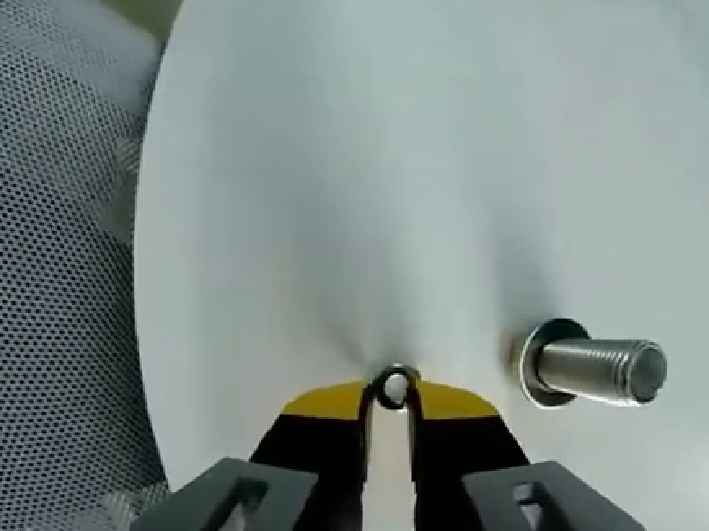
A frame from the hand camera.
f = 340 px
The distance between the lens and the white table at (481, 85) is 6in.
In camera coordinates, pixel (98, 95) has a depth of 6in.
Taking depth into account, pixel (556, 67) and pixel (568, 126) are 2in apart.
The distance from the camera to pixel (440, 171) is 6in.
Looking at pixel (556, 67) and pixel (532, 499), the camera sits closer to pixel (532, 499).
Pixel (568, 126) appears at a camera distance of 6in.
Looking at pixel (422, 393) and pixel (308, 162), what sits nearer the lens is pixel (422, 393).
